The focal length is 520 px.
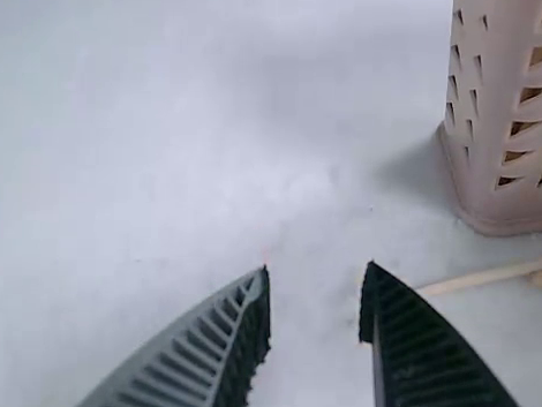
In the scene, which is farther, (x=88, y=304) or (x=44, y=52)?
(x=44, y=52)

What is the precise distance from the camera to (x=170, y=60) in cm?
33.1

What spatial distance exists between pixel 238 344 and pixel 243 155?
174 millimetres

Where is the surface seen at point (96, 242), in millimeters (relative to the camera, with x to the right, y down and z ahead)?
(-84, 19, 256)

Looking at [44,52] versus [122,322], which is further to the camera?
[44,52]

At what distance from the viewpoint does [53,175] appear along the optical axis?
0.289 m

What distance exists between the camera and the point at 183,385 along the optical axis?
0.304ft

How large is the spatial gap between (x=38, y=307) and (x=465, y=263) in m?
0.187

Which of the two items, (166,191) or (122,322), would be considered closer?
(122,322)

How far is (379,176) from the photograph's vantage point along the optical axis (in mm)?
247

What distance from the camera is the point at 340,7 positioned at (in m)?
0.332

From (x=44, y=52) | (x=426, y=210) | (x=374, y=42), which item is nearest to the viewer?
(x=426, y=210)

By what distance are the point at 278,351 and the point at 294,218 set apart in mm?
62

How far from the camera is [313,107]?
28.3 centimetres

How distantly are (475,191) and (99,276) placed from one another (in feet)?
0.558

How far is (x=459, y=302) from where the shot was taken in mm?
205

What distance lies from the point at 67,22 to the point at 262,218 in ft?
0.780

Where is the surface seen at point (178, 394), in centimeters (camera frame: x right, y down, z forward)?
(-1.6, 3.2, 9.0)

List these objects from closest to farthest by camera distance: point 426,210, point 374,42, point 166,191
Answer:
point 426,210 < point 166,191 < point 374,42

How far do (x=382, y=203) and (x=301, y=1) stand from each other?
0.173 m

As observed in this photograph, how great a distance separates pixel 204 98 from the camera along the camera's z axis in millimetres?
304

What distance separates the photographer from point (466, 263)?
0.214 m

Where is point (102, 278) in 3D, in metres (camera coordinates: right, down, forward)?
(-0.077, 0.034, 0.244)
